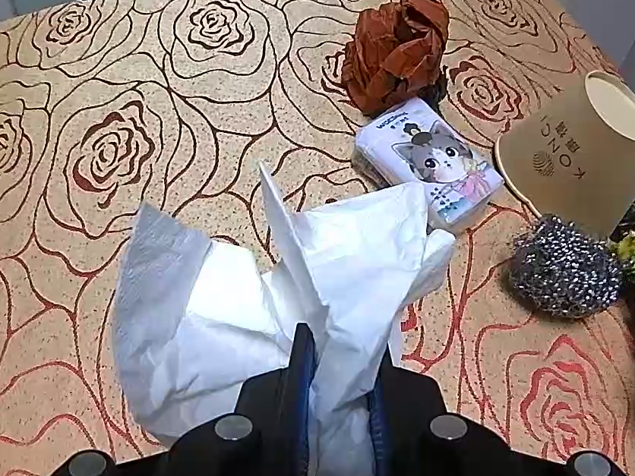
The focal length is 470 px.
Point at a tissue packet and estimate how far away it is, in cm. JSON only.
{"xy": [408, 143], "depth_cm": 24.7}
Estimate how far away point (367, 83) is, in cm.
27.6
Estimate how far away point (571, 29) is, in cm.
38.8
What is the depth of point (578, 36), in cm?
38.2
